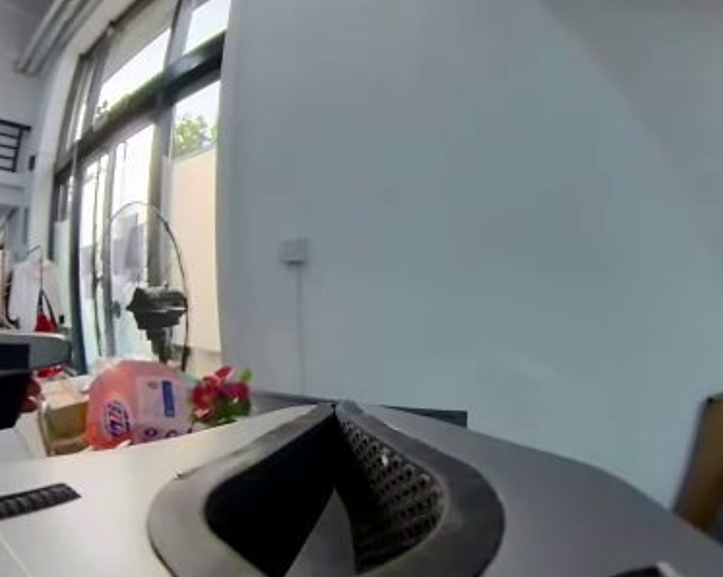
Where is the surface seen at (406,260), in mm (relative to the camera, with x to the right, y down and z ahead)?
(135, -84, 876)

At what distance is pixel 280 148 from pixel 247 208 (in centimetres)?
26.7

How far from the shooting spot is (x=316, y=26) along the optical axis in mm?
903

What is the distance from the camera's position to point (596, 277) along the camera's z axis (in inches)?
27.65

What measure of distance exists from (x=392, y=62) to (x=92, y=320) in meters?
3.237

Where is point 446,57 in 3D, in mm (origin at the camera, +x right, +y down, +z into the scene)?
(293, -741, 771)

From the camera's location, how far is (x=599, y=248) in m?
0.692

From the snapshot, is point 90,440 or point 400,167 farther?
point 400,167

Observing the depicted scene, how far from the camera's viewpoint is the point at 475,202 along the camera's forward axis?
79.5 cm

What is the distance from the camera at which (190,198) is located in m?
1.642

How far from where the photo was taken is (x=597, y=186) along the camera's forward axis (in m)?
0.678

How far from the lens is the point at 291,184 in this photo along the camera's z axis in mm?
989

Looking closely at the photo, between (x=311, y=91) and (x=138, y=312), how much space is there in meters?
1.072

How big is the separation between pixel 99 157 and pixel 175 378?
122.79 inches

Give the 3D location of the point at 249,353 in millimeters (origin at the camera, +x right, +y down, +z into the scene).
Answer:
(-441, 264, 1100)

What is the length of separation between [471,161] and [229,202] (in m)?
0.909

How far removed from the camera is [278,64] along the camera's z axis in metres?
0.974

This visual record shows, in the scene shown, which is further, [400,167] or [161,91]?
[161,91]

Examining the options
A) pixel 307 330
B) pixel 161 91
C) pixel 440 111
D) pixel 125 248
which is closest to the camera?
pixel 440 111

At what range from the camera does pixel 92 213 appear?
212.0 cm

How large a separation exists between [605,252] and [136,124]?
10.145 ft

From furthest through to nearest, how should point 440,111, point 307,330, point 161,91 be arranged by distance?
point 161,91
point 307,330
point 440,111

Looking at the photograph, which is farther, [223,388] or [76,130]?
[76,130]
